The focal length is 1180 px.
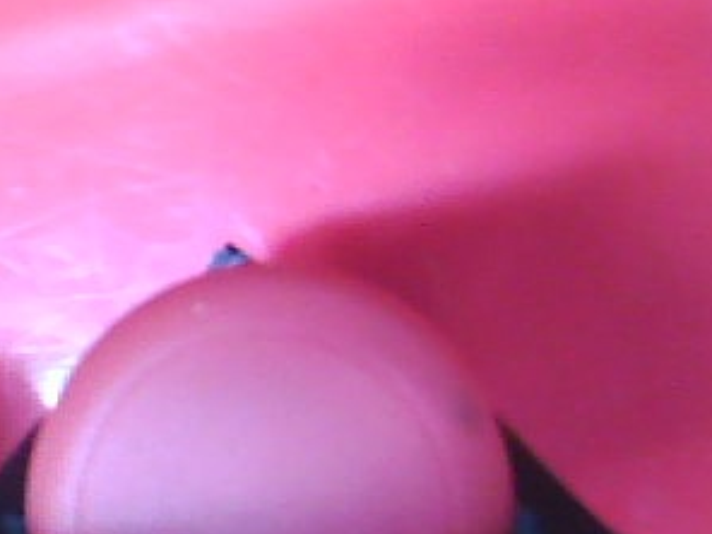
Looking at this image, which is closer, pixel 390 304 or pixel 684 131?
pixel 390 304

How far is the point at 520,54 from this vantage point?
17.8cm

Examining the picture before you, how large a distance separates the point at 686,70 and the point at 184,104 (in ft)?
0.246

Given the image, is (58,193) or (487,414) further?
(58,193)

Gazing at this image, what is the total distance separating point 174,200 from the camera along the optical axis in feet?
0.583

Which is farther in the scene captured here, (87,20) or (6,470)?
(87,20)

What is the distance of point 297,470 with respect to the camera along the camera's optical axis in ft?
0.284

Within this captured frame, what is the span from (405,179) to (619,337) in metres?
0.039

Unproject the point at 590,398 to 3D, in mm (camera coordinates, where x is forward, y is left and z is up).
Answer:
(178, -34, -19)

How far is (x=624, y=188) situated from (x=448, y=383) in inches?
3.73

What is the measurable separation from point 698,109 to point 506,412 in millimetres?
53

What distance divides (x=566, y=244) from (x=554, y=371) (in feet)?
0.061

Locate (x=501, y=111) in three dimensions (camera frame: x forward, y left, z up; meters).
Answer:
(0.178, -0.022, 0.023)

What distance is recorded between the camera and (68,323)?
0.178m

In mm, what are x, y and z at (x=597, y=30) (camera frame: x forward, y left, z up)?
(178, -36, 35)

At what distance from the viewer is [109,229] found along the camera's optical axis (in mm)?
178

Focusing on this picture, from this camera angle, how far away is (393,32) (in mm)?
178

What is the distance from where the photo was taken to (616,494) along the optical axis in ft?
0.584

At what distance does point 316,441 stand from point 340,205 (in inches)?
3.68

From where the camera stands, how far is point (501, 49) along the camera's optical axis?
0.584 feet

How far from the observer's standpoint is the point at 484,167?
0.178 meters
